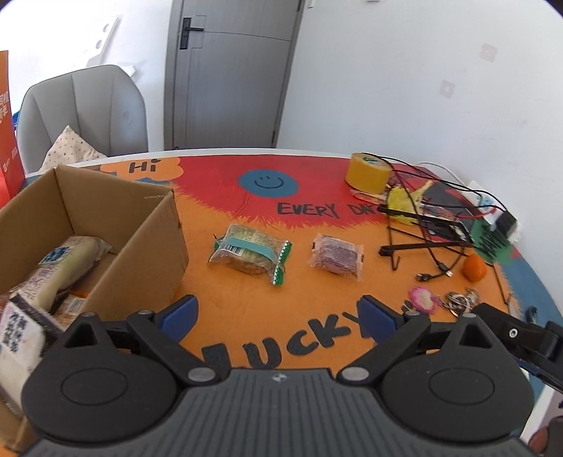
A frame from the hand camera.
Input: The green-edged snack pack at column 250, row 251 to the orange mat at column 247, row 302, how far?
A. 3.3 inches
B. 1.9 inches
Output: B
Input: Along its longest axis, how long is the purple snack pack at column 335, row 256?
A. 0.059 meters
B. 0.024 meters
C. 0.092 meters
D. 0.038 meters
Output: A
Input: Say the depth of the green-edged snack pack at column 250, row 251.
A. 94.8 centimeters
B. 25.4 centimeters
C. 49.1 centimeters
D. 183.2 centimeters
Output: B
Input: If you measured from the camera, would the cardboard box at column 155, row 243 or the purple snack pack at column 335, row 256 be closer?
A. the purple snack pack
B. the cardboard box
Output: B
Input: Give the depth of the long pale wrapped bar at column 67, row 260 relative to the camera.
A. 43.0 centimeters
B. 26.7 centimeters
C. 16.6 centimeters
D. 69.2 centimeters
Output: C
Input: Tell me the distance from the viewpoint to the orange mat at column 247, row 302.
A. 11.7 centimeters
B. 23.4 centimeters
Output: B
